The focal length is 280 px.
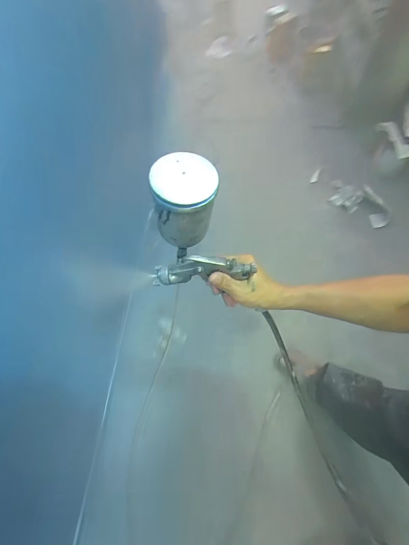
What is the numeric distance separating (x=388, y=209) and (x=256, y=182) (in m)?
0.737

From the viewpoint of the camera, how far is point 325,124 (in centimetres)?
165.3

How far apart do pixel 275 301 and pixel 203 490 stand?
0.991 metres

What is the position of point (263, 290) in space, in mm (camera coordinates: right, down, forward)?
(88, 27, 428)

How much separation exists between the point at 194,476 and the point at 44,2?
1711 millimetres

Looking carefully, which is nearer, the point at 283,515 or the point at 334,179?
the point at 283,515

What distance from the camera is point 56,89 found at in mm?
1268

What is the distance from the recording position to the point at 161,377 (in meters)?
1.158

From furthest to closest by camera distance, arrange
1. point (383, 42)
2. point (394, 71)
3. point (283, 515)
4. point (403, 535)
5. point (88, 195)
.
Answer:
point (88, 195), point (394, 71), point (383, 42), point (283, 515), point (403, 535)

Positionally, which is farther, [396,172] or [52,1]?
[396,172]

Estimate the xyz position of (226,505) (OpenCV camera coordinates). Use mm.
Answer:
(78, 845, 1027)

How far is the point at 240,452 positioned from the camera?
108.8cm

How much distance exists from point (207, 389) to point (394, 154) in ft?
5.006

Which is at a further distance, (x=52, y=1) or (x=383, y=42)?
(x=383, y=42)

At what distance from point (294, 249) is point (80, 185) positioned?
4.541 feet

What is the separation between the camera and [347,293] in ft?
1.407

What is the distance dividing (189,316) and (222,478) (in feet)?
2.117

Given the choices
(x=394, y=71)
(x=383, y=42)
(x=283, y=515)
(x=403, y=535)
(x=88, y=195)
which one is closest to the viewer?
(x=403, y=535)

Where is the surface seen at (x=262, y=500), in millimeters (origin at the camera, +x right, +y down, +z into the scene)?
(208, 815, 1016)

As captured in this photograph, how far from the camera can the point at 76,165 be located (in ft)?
5.511

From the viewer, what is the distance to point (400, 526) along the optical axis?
84.7 centimetres

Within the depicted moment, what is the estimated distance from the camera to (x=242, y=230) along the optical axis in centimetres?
186.2

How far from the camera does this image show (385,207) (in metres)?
1.532
